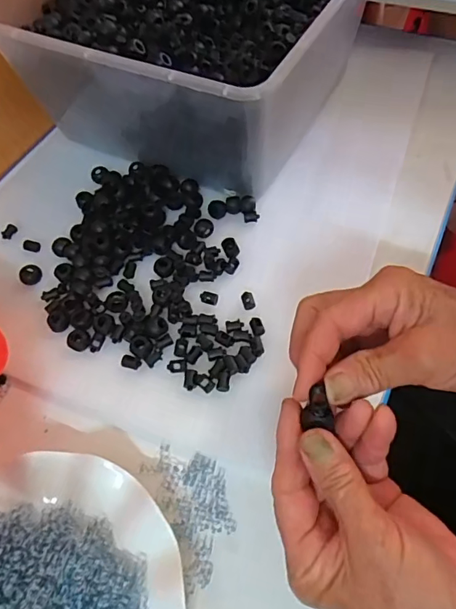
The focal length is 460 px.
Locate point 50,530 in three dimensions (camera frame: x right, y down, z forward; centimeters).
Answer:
(-11.1, 14.1, 31.0)

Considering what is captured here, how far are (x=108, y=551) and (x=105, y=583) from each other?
0.056ft

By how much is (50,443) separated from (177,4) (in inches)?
16.20

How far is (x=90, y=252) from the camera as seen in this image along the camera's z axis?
0.401 meters

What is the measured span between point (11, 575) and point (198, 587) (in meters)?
0.110

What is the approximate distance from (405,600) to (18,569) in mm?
221

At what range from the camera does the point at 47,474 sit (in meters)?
0.325

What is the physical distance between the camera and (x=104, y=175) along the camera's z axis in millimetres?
464

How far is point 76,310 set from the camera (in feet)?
1.260

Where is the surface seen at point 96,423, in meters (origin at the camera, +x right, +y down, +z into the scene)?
(-0.097, 0.087, 0.357)

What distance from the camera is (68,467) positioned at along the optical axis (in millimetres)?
325

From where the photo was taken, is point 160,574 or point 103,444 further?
point 103,444

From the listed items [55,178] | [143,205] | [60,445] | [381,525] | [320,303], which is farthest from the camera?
[55,178]

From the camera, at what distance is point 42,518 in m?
0.316

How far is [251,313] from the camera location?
37.4cm

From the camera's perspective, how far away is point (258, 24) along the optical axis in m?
0.442

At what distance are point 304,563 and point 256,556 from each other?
0.249ft

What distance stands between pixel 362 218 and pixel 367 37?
0.288m

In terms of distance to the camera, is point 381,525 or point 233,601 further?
point 233,601

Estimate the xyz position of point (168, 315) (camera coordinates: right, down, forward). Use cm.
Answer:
(-4.8, 0.8, 37.9)

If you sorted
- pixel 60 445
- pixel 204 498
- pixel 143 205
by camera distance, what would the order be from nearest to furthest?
pixel 204 498 → pixel 60 445 → pixel 143 205

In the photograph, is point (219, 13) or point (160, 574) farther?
point (219, 13)

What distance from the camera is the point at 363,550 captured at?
217mm
